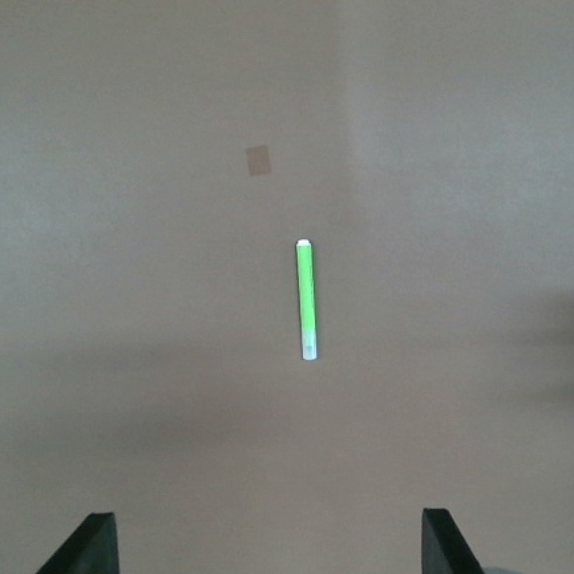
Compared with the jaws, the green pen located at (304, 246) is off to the right.
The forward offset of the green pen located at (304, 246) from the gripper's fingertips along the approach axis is 41 centimeters.
